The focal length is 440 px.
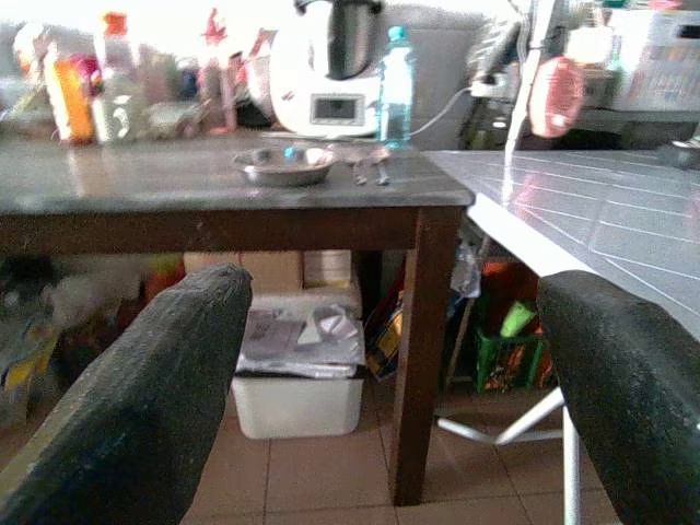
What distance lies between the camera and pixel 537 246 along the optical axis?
492 millimetres

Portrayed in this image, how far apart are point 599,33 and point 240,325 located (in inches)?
46.04

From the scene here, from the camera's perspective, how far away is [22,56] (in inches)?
40.29

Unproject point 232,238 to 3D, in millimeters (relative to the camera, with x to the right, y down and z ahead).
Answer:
(-172, -25, 649)

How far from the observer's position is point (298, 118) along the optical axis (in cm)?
96.0

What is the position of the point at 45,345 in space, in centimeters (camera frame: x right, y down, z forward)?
(-78.1, 22.9, 113.3)

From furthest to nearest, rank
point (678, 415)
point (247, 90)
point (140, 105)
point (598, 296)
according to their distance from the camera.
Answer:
point (247, 90) > point (140, 105) > point (598, 296) > point (678, 415)

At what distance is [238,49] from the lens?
3.689 feet

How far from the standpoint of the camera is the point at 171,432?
64mm

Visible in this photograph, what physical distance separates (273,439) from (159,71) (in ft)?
3.205

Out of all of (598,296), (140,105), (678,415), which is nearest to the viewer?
(678,415)

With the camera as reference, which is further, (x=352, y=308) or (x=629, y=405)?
(x=352, y=308)

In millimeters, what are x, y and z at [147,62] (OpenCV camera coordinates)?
(-507, -481, 1105)

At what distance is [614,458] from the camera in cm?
7.5

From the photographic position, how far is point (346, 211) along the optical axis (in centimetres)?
62.7

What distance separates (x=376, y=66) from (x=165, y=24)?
55.2cm

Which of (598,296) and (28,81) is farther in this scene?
(28,81)

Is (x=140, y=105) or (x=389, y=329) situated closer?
(x=140, y=105)

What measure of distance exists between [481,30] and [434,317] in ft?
2.467

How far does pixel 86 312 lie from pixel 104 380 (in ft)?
4.414

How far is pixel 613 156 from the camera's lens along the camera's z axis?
898 mm

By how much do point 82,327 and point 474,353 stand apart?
1071 mm

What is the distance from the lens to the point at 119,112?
87.8 cm
